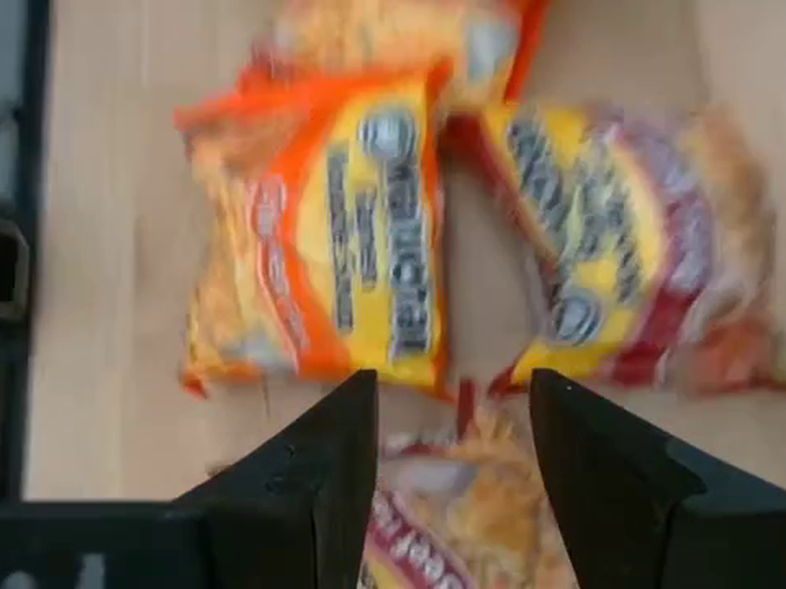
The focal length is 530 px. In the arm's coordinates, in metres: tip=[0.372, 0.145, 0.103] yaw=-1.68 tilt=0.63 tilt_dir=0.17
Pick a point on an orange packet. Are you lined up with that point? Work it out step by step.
Orange packet: at (326, 229)
Spot straight below the gripper: (481, 400)
Gap right in the picture ≈ -0.054 m
Gap up in the picture ≈ 0.059 m
Picture right, in the arm's axes = (cos(yaw), sin(yaw)) = (cos(-1.68), sin(-1.68)) = (-0.109, -0.994)
Picture up, in the arm's axes = (-sin(yaw), cos(yaw)) = (0.994, -0.109)
Move = gap right * picture right + gap up * picture up = -0.054 * (-0.109, -0.994) + 0.059 * (0.994, -0.109) = (0.065, 0.047) m
Target = tip + move = (0.372, 0.145) + (0.065, 0.047) = (0.437, 0.192) m
Length of the move = sqrt(0.065^2 + 0.047^2) = 0.080 m
Lined up (within 0.02 m)? 0.080 >= 0.02, so no
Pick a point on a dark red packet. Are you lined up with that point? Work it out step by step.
Dark red packet: at (636, 246)
Spot straight below the gripper: (481, 400)
Gap right in the picture ≈ 0.049 m
Gap up in the picture ≈ 0.048 m
Picture right, in the arm's axes = (cos(yaw), sin(yaw)) = (cos(-1.68), sin(-1.68)) = (-0.109, -0.994)
Picture up, in the arm's axes = (-sin(yaw), cos(yaw)) = (0.994, -0.109)
Move = gap right * picture right + gap up * picture up = 0.049 * (-0.109, -0.994) + 0.048 * (0.994, -0.109) = (0.042, -0.054) m
Target = tip + move = (0.372, 0.145) + (0.042, -0.054) = (0.414, 0.091) m
Length of the move = sqrt(0.042^2 + (-0.054)^2) = 0.068 m
Lined up (within 0.02 m)? 0.068 >= 0.02, so no
